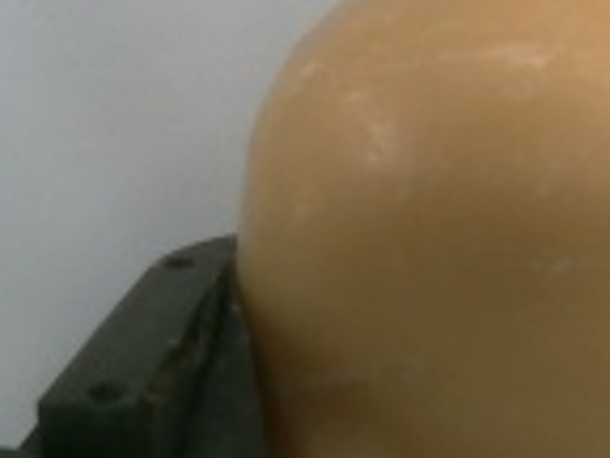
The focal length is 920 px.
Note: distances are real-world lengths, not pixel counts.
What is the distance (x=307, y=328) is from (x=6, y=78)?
55mm

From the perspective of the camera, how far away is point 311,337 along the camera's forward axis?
8.2cm

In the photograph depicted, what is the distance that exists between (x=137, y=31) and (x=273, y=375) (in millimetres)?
47

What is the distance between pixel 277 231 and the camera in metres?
0.08

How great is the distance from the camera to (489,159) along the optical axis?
75mm

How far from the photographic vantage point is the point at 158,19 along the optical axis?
0.360 ft

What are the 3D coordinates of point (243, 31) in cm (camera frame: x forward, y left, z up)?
(10.8, 0.7, 2.3)

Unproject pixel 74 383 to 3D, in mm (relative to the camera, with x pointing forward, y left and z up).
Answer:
(72, 17, -12)

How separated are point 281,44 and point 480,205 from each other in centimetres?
4.2

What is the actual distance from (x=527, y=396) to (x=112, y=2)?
0.217ft

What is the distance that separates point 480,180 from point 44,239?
0.205 feet

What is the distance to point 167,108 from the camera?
112 mm

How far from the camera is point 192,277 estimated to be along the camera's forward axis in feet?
0.29

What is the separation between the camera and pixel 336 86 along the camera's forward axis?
79 mm

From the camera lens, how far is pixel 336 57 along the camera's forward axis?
8.1 centimetres

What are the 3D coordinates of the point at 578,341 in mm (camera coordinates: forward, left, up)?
(76, -23, -10)

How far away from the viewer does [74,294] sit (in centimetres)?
11.8
